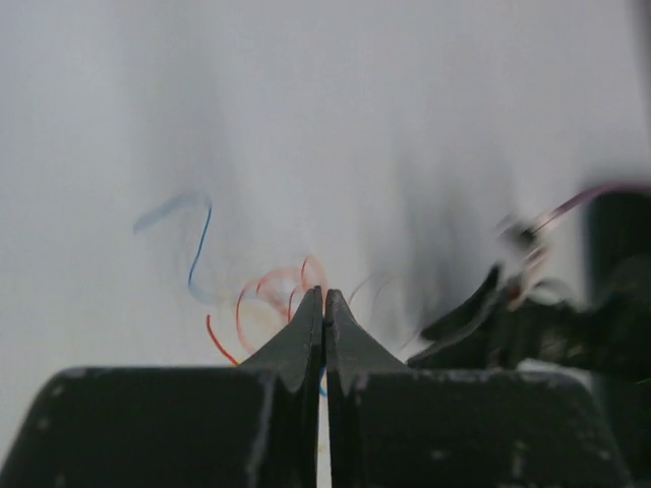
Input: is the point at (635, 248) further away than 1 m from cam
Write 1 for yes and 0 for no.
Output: 0
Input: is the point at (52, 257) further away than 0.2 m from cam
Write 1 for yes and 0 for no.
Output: 1
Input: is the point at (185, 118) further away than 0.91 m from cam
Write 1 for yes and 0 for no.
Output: 0
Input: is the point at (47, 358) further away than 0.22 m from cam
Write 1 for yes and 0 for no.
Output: 1
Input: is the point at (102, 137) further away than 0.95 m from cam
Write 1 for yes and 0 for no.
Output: 0
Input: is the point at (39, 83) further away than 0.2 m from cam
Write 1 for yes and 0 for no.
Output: 1
